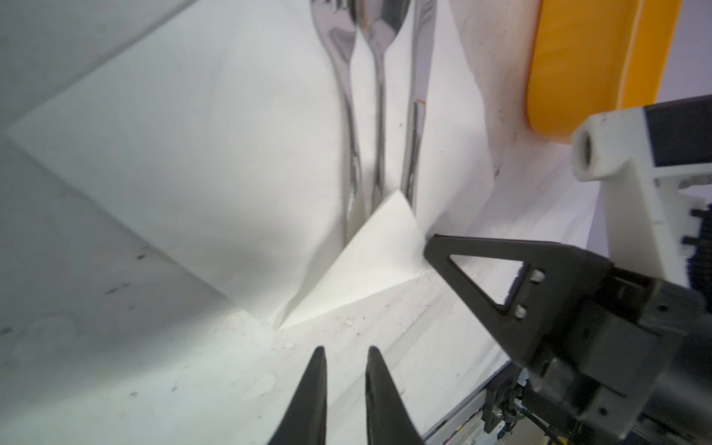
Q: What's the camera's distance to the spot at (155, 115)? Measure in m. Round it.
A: 0.08 metres.
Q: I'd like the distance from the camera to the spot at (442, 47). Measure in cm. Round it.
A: 16 centimetres.
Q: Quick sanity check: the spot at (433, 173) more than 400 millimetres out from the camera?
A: Nope.
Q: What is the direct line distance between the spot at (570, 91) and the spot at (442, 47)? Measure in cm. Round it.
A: 13 centimetres.
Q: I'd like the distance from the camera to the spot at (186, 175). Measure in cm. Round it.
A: 9 centimetres.
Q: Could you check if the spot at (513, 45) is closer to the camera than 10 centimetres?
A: Nope.
